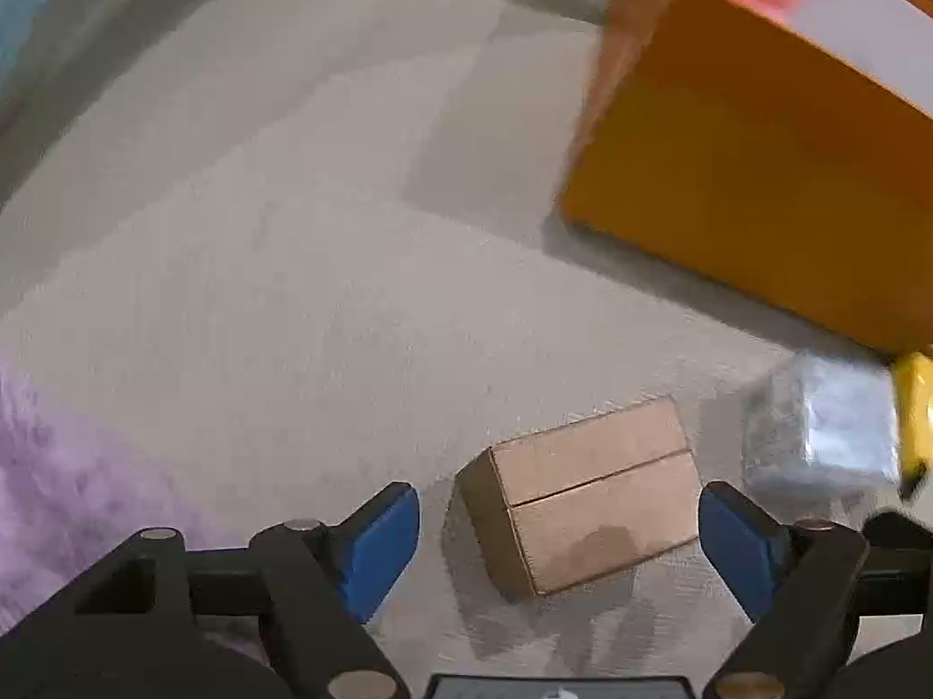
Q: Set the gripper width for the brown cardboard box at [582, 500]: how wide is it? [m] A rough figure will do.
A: 0.04 m
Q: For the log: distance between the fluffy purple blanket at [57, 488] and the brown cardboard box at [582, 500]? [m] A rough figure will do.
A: 0.18 m
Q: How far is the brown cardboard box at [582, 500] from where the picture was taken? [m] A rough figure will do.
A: 0.19 m
